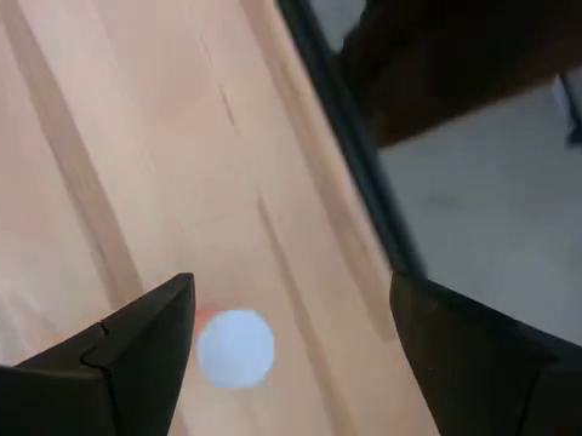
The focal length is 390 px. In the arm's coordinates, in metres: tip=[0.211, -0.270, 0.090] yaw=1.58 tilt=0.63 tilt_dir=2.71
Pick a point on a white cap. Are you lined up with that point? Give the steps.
White cap: pixel (235, 343)
Where the gripper would land if it went straight down: (223, 297)
Offset right in the picture ≈ -0.009 m (measured parallel to the ground, though from here the point appears right of the landing spot)
Offset up in the picture ≈ -0.016 m
Picture right, in the arm's axes = (cos(yaw), sin(yaw)) = (cos(1.58), sin(1.58)) = (-0.009, 1.000)
Picture up, in the arm's axes = (-sin(yaw), cos(yaw)) = (-1.000, -0.009)
Move = offset right × picture right + offset up × picture up = -0.009 × (-0.009, 1.000) + (-0.016) × (-1.000, -0.009) = (0.016, -0.009) m
Goal = tip + move = (0.211, -0.270) + (0.016, -0.009) = (0.227, -0.279) m
Distance to move = √(0.016² + (-0.009)²) = 0.018 m
Lined up (within 0.02 m)? 0.018 < 0.02, so yes
